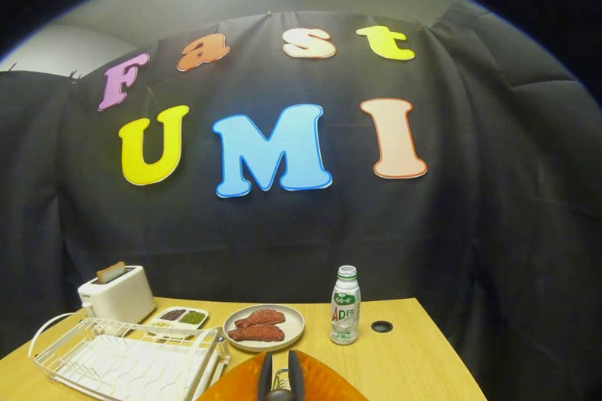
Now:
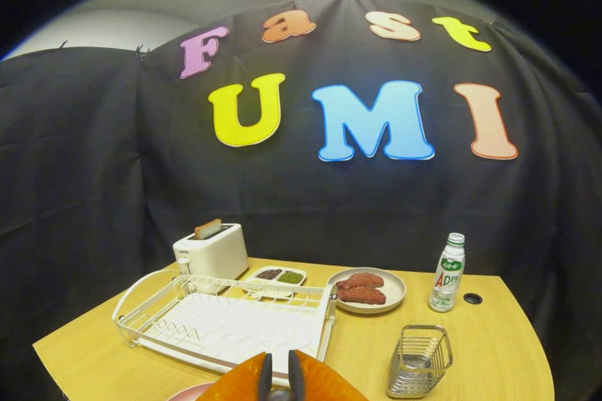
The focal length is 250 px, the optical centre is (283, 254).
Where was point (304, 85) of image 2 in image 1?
[207, 117]
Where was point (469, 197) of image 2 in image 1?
[374, 222]
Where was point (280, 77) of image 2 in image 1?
[184, 109]
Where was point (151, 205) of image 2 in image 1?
[68, 243]
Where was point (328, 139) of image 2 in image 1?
[225, 173]
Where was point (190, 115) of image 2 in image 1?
[103, 150]
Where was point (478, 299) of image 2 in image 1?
[388, 326]
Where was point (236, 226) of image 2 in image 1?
[138, 268]
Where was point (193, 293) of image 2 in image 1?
[101, 335]
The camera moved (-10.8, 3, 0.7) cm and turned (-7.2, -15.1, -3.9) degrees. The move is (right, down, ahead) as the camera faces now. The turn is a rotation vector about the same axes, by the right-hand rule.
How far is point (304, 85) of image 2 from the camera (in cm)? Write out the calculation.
Same point in image 1: (207, 117)
Lens distortion: too large to triangulate
Depth by eye ≈ 62.7 cm
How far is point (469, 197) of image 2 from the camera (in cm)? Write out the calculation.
Same point in image 1: (374, 222)
Lens distortion: too large to triangulate
Depth by eye ≈ 55.8 cm
